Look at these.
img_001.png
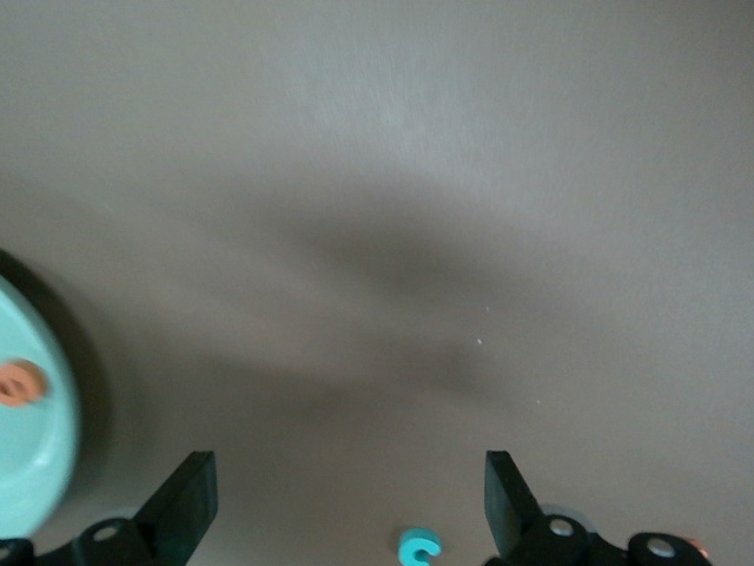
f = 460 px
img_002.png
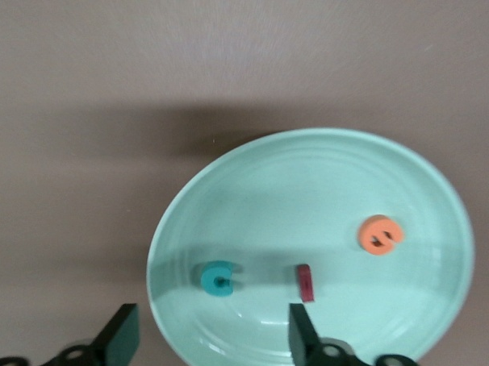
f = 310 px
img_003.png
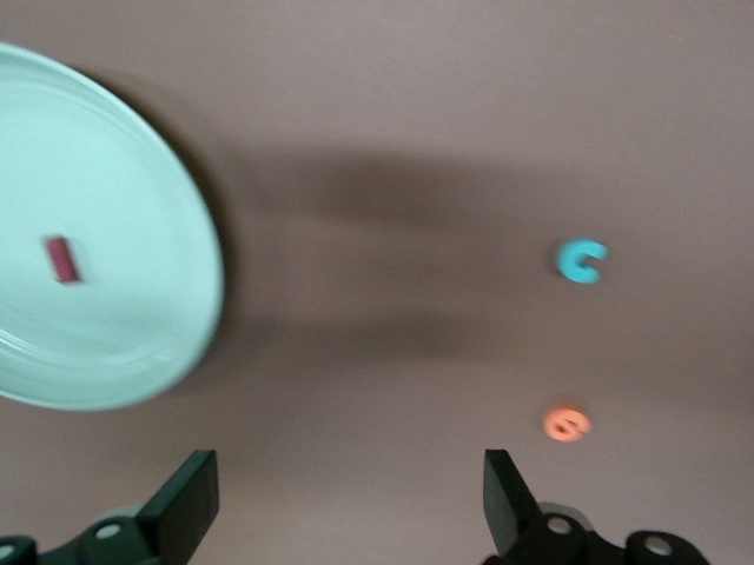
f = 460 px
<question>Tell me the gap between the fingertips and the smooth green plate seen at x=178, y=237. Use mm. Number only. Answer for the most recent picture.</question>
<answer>159</answer>
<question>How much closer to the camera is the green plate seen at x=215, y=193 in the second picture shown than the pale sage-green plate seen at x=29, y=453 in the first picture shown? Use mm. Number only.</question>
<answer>72</answer>
